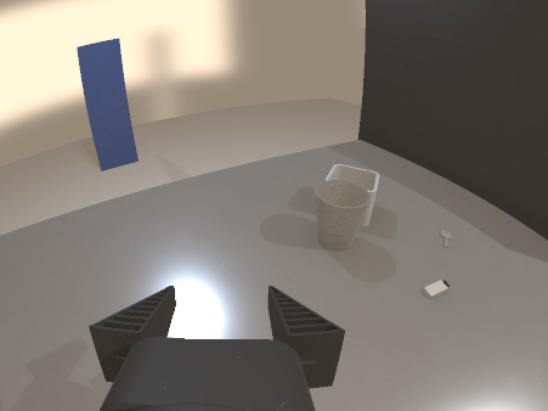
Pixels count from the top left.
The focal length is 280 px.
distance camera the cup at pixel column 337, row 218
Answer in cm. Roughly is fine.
about 41 centimeters
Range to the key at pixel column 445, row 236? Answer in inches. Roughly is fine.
about 19 inches
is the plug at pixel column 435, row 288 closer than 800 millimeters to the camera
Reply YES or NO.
YES
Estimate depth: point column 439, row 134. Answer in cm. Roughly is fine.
about 71 centimeters
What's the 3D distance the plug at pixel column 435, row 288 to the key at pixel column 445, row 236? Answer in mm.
about 166 millimeters
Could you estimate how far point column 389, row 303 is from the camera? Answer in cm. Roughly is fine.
about 36 centimeters
